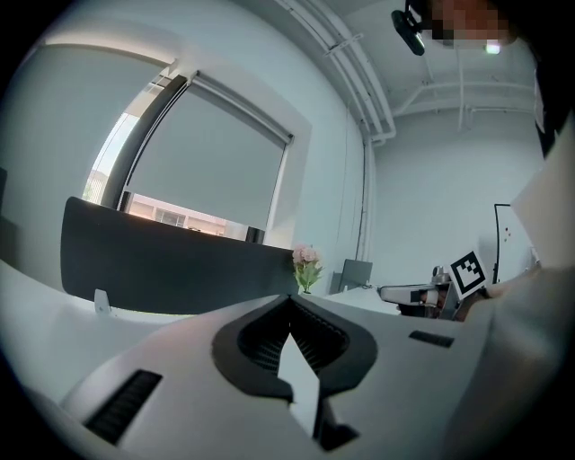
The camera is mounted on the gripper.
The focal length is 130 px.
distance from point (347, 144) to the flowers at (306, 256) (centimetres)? 124.7 cm
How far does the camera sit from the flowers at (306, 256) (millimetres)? 426 mm
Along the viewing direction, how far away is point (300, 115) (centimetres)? 65.1 cm
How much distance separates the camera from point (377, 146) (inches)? 64.3 in
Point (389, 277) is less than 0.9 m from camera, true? No
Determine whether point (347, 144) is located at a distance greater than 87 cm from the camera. Yes
